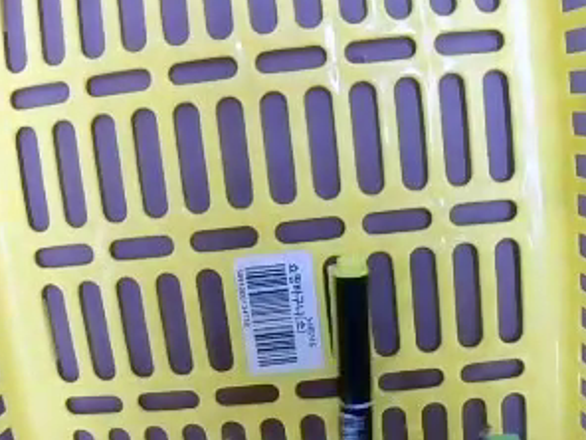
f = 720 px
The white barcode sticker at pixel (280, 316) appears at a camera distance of 22.8 centimetres.
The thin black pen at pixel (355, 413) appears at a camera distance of 21.8 centimetres.
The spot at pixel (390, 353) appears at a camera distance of 23.0 centimetres.
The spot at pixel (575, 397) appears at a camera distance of 22.1 centimetres.
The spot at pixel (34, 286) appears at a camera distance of 23.3 centimetres.
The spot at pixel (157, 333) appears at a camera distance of 23.3 centimetres.
